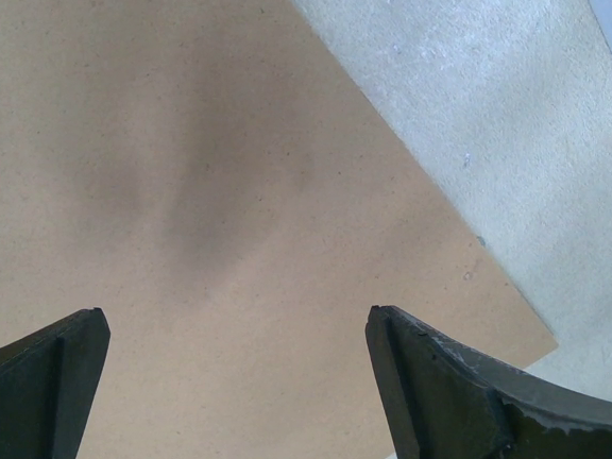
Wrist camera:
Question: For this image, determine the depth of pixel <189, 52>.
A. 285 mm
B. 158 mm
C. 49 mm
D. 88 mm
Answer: B. 158 mm

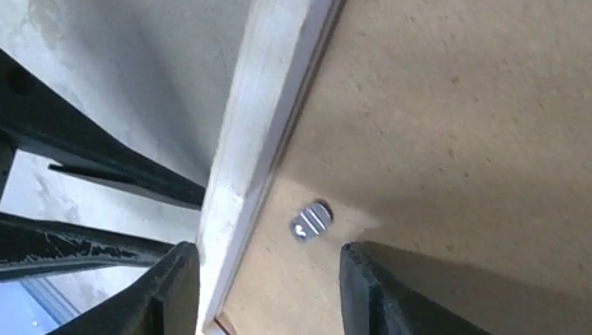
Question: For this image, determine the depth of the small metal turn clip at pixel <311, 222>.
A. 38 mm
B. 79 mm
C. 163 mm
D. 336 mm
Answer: C. 163 mm

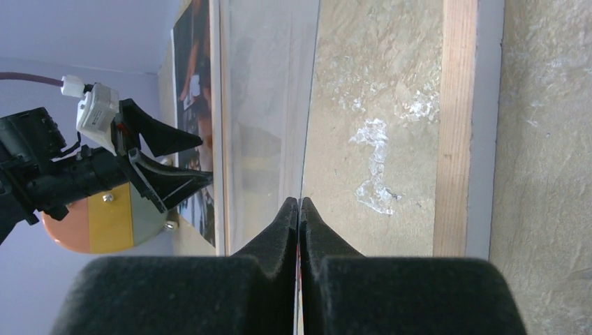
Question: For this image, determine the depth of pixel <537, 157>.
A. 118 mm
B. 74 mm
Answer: A. 118 mm

